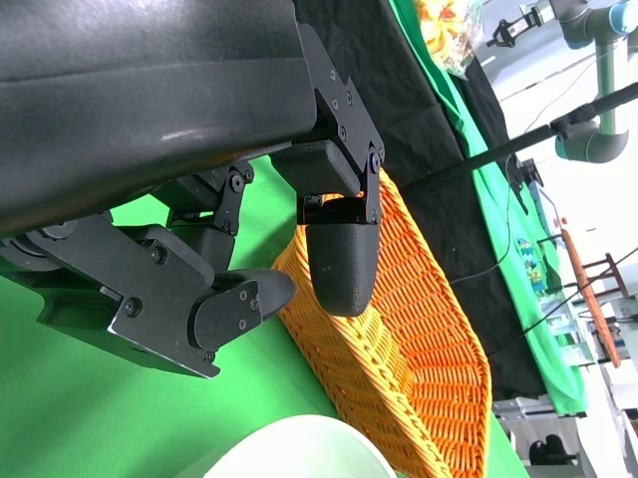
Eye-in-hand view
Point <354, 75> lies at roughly 769 mm from the camera.
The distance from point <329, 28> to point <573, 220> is 1570 mm.
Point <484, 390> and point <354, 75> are 609 mm apart.
